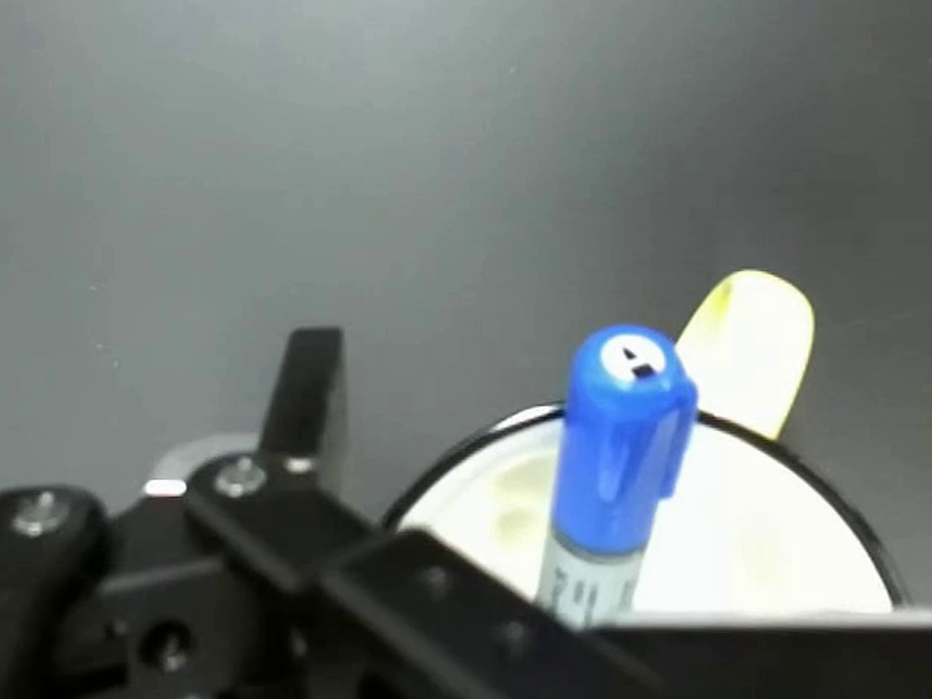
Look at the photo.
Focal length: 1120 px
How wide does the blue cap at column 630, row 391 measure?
approximately 0.7 in
